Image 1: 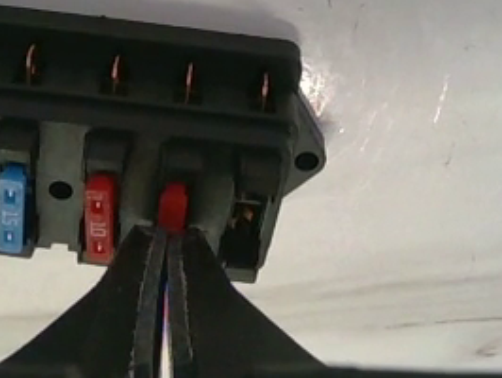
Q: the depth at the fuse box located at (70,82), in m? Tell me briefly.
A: Roughly 0.145 m from the viewpoint.
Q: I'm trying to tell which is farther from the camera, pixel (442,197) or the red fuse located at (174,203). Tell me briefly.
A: pixel (442,197)
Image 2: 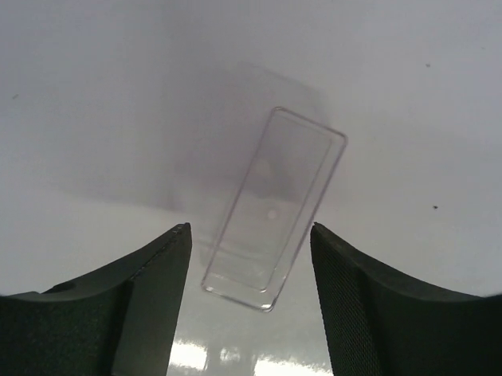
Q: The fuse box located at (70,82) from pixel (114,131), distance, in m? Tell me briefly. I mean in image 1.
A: Roughly 0.014 m.
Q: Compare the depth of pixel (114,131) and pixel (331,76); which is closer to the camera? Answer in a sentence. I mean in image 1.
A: Pretty sure it's pixel (114,131).
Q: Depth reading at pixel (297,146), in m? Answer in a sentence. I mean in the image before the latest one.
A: That's 0.163 m.
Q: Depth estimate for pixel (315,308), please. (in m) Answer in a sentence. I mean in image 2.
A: Its depth is about 0.173 m.
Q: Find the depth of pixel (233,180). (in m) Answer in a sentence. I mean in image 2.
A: The camera is 0.159 m from pixel (233,180).
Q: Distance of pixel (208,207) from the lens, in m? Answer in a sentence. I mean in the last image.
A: Its depth is about 0.161 m.
